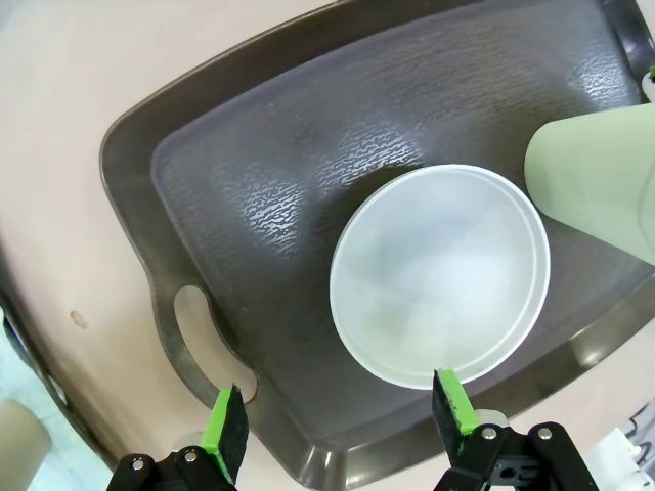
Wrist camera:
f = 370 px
Q1. Tell me how far into the scene the dark tray at 257,153 sits, measured from the camera. Answer in inches. Roughly is fine. Answer in JSON.
A1. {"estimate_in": 8}

Q2. Give me the range from the camera to the surface at 417,71. Answer in inches. Roughly is fine. Answer in JSON.
A2. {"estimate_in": 7}

Q3. Checking: how far is the dark tray at 257,153 from the surface at 566,144 in inches? Roughly is fine. Answer in JSON.
A3. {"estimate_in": 7}

